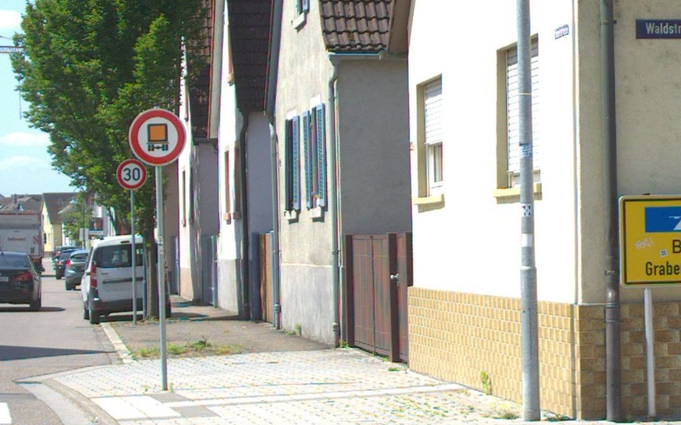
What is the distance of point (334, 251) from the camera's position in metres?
33.8

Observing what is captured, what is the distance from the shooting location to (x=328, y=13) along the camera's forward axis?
3390cm

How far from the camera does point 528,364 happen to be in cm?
1977

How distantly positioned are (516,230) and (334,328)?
13.8 m

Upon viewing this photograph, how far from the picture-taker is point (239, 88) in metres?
50.2

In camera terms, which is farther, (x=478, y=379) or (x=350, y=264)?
(x=350, y=264)

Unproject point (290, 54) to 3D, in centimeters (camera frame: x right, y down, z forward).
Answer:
(-86, -269, 3811)

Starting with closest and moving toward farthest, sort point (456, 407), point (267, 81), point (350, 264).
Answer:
point (456, 407), point (350, 264), point (267, 81)

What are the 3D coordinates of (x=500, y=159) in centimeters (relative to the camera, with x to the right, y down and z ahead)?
(151, -50, 2108)

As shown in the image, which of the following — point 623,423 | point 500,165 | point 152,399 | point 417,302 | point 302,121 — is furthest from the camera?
point 302,121

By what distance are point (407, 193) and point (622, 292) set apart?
1381 centimetres

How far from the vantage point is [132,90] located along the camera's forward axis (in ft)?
147

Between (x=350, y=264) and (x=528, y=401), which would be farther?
(x=350, y=264)

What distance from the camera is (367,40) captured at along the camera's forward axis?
30905 millimetres

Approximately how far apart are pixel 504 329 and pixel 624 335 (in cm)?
357

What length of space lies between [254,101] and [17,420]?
89.0ft

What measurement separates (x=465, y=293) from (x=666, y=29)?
593 centimetres

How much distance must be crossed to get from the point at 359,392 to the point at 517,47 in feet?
12.9

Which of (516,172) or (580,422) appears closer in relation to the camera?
(580,422)

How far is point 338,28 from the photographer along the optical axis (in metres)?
32.7

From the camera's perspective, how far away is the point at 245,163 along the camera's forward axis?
49.3 m

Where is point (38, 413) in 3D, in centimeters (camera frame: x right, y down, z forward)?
(-285, 189, 2113)

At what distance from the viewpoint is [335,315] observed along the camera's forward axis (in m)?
33.7
